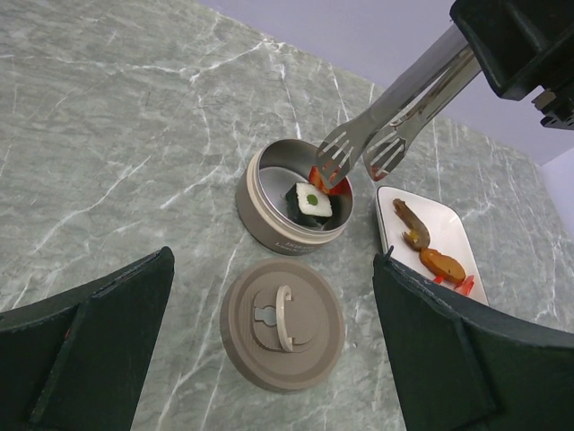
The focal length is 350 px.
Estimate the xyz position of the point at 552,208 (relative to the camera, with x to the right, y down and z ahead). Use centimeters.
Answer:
(56.4, -1.9, 73.5)

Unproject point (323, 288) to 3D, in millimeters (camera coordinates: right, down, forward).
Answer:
(37, 69, 344)

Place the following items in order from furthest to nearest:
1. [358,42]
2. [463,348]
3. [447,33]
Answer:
[358,42] > [447,33] > [463,348]

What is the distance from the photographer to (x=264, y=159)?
1.178ft

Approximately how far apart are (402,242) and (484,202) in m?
0.270

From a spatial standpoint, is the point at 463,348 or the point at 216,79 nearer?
the point at 463,348

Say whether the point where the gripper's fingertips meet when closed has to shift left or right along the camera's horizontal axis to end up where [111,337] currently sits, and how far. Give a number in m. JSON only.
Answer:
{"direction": "left", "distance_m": 0.044}

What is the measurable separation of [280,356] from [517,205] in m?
0.598

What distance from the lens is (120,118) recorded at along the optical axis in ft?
1.130

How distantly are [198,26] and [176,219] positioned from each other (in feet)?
0.966

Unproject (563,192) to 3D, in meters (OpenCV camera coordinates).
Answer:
(0.631, -0.057, 0.787)

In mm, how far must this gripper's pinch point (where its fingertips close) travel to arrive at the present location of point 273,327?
169

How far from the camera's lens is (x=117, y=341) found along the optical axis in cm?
10.3

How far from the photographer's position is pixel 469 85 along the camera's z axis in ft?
2.113

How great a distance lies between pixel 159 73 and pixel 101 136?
0.115 meters

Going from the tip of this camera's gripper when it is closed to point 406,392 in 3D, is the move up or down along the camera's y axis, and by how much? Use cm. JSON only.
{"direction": "down", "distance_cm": 3.6}

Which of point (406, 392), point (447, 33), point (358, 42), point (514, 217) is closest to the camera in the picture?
point (406, 392)

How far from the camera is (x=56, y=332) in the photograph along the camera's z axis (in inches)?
2.98

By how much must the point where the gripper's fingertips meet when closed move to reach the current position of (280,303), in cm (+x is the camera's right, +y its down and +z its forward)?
(0.1, 5.3, 14.0)

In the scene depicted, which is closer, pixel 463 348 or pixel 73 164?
pixel 463 348

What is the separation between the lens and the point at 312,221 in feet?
1.200

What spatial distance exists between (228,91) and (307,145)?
0.138m

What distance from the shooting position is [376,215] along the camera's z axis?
1.500ft

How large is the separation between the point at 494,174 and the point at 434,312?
27.88 inches

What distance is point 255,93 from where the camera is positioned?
1.497 ft

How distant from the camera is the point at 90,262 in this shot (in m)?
0.272

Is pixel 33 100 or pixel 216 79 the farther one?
pixel 216 79
